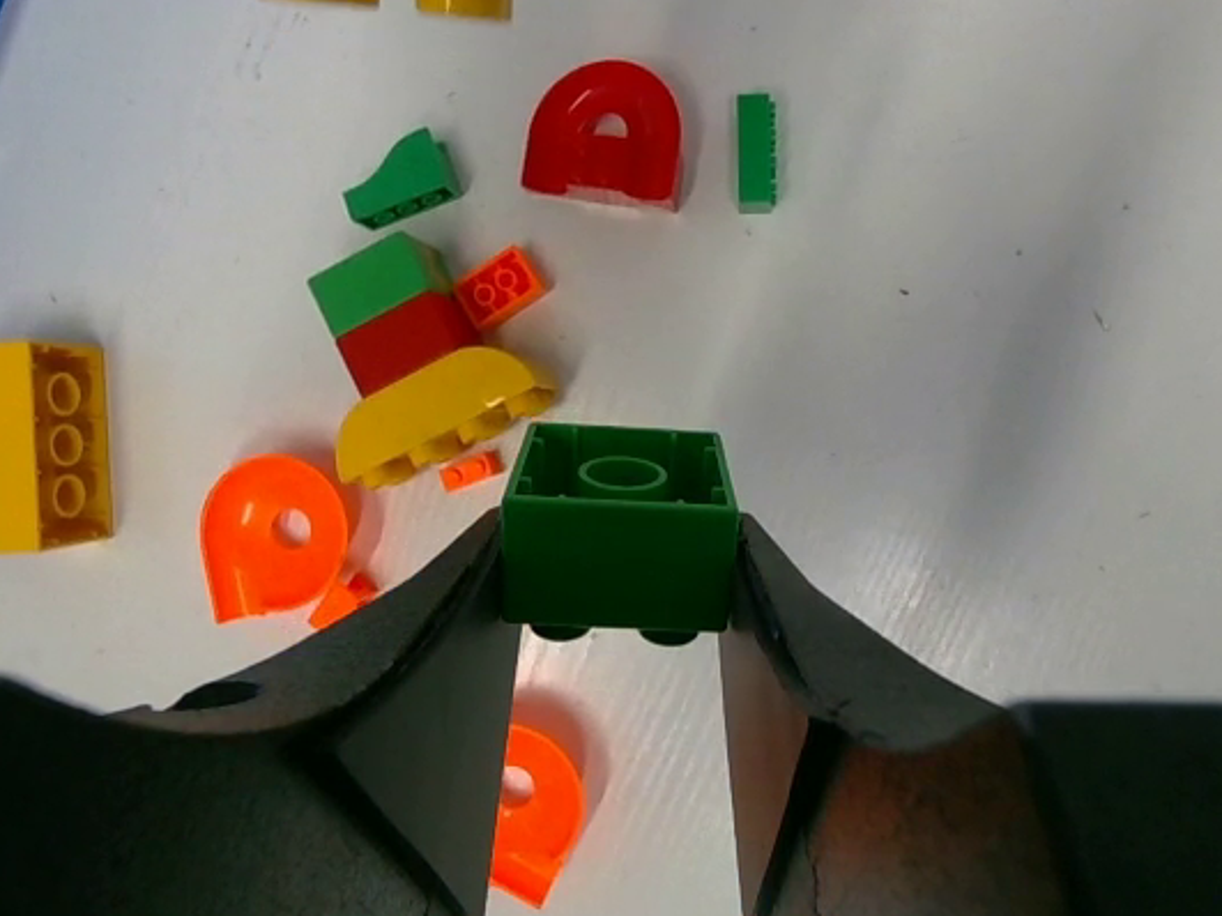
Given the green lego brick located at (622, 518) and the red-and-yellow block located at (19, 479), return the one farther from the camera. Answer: the red-and-yellow block
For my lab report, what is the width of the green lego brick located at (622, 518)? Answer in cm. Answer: approx. 3.2 cm
